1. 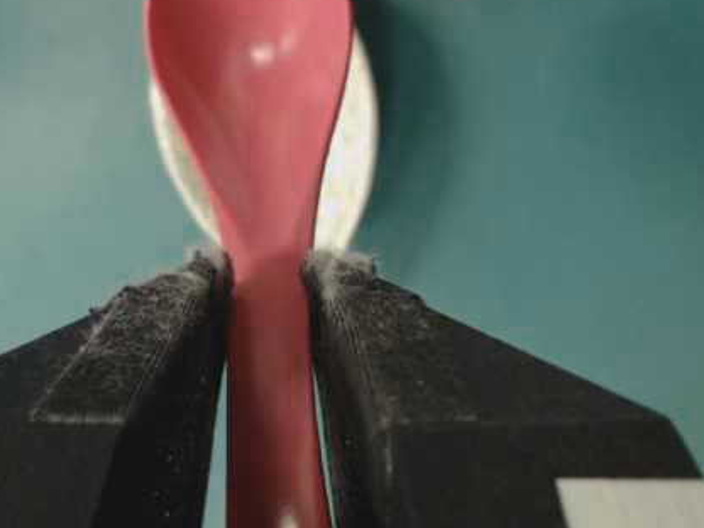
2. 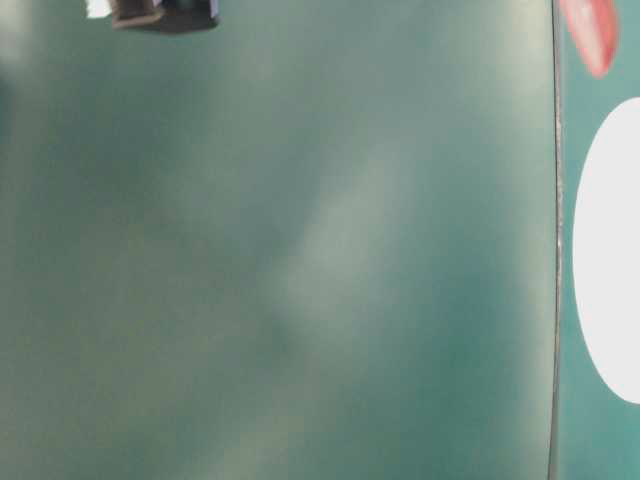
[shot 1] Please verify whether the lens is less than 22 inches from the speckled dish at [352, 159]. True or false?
True
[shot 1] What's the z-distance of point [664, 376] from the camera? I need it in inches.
About 12.0 inches
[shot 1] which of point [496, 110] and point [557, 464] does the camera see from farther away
Point [496, 110]
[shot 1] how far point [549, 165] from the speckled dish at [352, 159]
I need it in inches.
About 2.1 inches
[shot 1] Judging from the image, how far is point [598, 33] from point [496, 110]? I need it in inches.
About 1.3 inches
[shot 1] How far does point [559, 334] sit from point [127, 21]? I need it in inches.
About 6.2 inches
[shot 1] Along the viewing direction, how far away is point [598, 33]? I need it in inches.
About 11.7 inches
